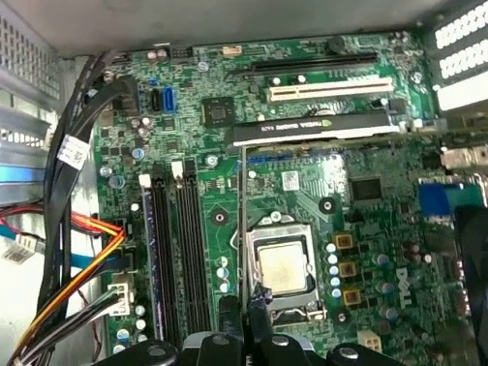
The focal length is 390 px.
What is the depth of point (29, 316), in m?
0.261
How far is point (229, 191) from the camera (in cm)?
26.2
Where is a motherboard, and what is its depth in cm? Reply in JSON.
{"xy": [278, 167], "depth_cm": 26.5}
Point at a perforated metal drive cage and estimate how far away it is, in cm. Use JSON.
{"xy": [7, 7], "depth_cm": 18.9}
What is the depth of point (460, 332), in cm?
26.1
